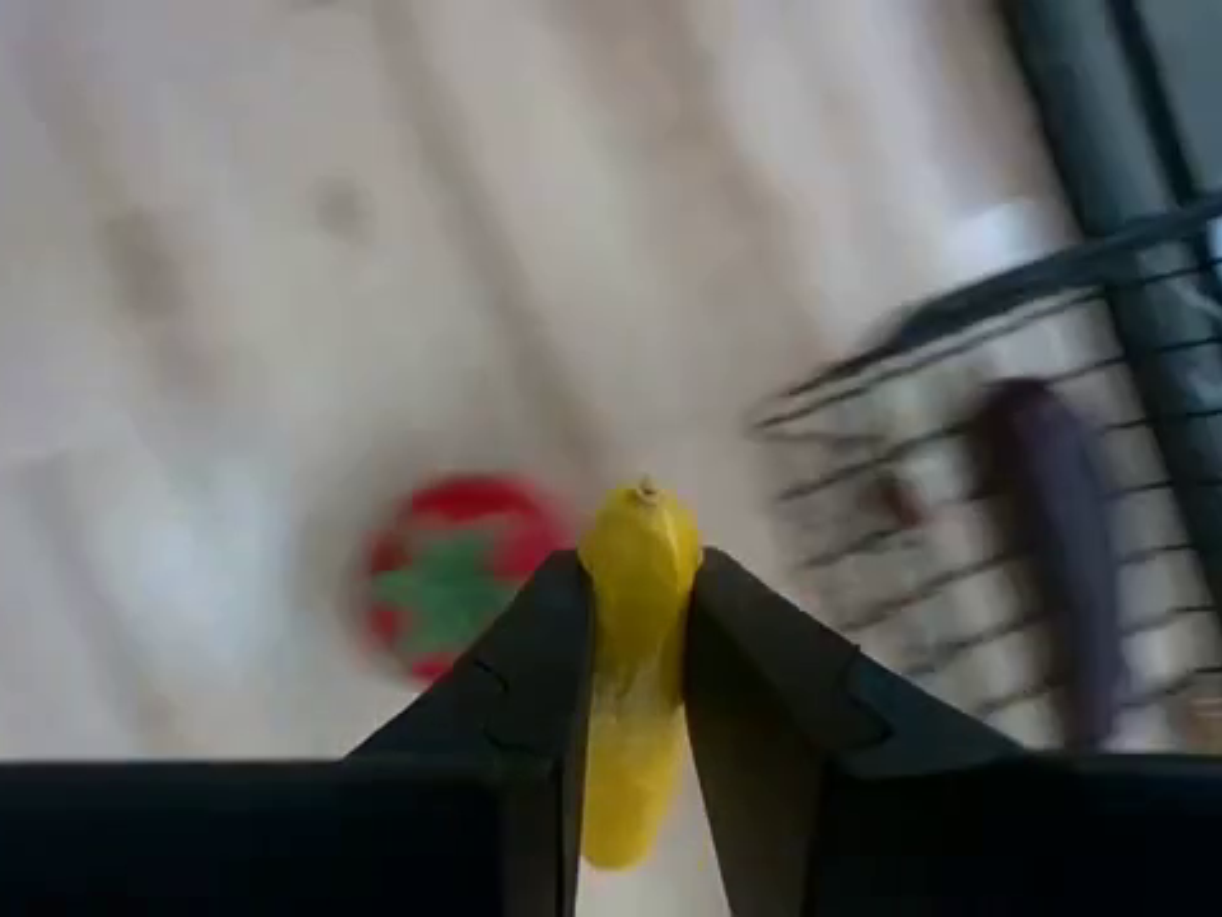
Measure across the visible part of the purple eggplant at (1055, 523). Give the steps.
True size: about 14.2 cm
Edges: (1016, 377), (1111, 728)
Size in the image = sqrt((1111 - 1016)^2 + (728 - 377)^2) = 364 px
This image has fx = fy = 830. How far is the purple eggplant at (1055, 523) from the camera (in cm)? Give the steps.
Distance from the camera = focal length * true size / size in the image = 830 * 14.2 / 364 = 32.4 cm
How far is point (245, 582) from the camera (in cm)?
27.4
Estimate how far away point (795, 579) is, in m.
0.318
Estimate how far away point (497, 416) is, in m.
0.294
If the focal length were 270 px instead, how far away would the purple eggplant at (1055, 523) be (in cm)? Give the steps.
Distance from the camera = focal length * true size / size in the image = 270 * 14.2 / 364 = 10.5 cm
